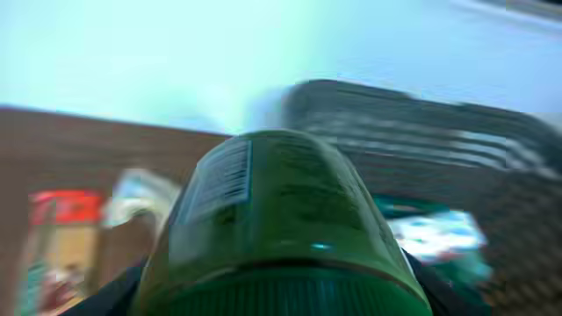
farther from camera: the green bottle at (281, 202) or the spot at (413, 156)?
My answer is the spot at (413, 156).
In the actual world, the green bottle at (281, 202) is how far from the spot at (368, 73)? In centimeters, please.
About 53.8 centimeters, straight-line.
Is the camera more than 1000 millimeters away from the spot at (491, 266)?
no
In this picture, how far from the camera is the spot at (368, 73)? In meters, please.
Looks like 0.549 meters.
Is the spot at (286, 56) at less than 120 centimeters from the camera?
yes
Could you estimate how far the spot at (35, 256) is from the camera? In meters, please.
Approximately 0.399 meters.
